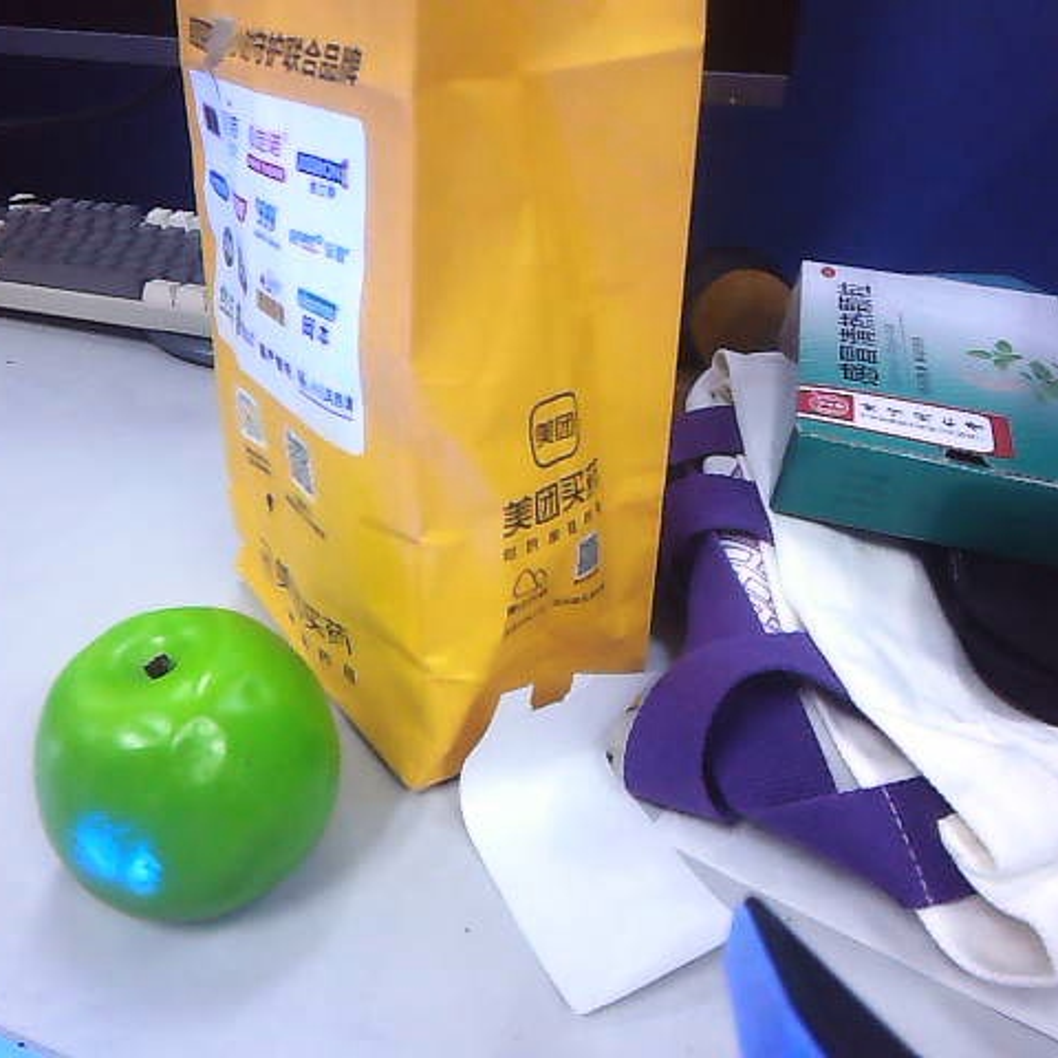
Suppose a camera move to centre the green apple is too large. Which side of centre will the green apple end up on, right or left?
=> Right.
Rotate the picture 90 degrees clockwise: which edge, bottom or top, is the green apple now closer to?
=> Top.
Which side of the frame, left or right, is free of the teal box at (951, 424)?
=> Left.
